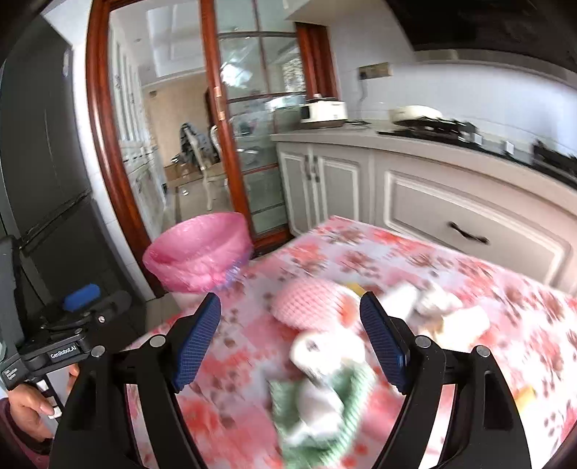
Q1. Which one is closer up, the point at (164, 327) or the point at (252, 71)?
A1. The point at (164, 327).

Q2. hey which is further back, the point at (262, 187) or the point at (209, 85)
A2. The point at (262, 187).

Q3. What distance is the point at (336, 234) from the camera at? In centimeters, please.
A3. 53.4 cm.

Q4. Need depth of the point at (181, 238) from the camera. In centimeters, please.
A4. 55.4 cm.

